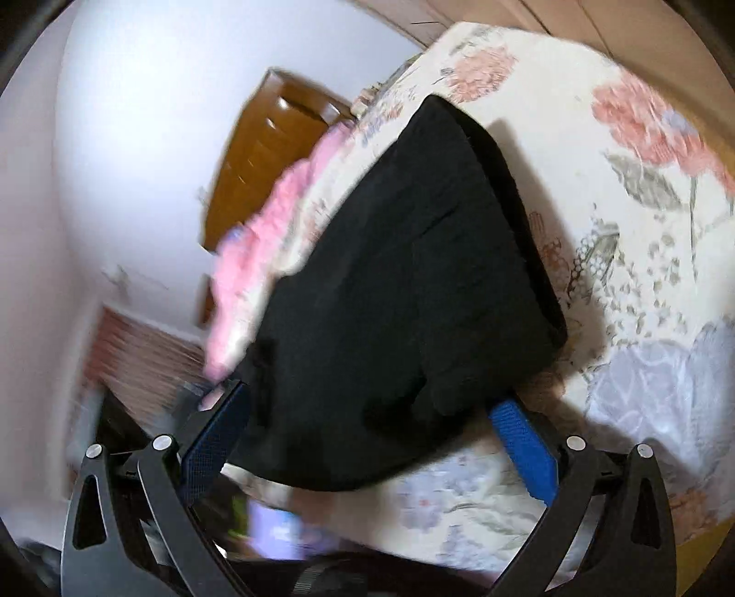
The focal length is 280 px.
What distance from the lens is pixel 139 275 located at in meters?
2.809

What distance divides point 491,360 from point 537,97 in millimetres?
147

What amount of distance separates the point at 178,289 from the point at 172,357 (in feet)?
4.475

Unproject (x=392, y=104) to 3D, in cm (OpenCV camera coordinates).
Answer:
(2.8, -25.5, 29.6)

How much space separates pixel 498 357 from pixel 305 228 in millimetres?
391

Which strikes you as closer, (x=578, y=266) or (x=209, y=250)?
(x=578, y=266)

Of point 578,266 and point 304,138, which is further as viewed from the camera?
point 304,138

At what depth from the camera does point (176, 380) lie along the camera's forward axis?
3.534 m

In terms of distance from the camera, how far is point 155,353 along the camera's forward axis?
351.5cm

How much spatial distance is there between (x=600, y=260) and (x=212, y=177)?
2.483 meters

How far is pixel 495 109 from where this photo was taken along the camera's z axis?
0.439ft

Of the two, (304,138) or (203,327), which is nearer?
(304,138)

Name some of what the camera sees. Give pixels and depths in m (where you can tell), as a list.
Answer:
- cream floral-print bed sheet [621, 205]
- black soft-knit pants [390, 299]
- brown wooden headboard [257, 160]: 1.669 m
- fuzzy pink blanket [257, 256]

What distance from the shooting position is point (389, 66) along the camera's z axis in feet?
4.127

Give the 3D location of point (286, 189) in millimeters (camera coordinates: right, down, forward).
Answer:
(-458, -637, 1426)

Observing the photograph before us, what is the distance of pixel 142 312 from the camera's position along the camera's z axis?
349.2 cm

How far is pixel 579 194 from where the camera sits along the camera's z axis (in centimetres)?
8.2

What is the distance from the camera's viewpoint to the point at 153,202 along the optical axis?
6.502 feet
